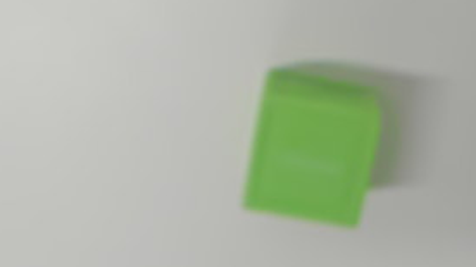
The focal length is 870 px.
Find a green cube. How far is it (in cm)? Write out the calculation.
Pixel: (316, 147)
Edges: (253, 135), (375, 157)
Span in the image = √((375 - 253)² + (157 - 135)²) = 124 px
Real span ≈ 5.4 cm
Depth = focal length · real span / span in the image = 870 · 5.4 / 124 = 37.9 cm
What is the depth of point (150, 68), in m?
0.426
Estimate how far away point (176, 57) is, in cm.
42.4
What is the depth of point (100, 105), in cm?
43.2
